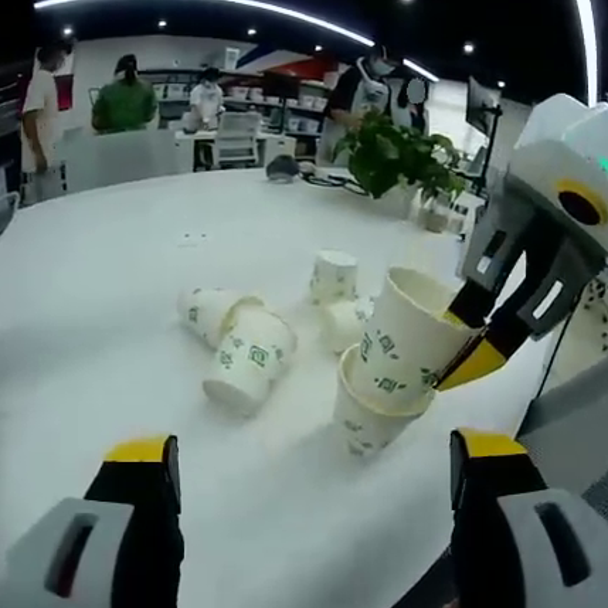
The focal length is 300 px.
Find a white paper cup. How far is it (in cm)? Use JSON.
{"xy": [335, 277], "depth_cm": 36.8}
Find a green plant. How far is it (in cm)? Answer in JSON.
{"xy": [391, 155], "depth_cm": 71.4}
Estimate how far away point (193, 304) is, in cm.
30.9
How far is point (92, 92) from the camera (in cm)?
259.9
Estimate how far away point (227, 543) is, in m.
0.161
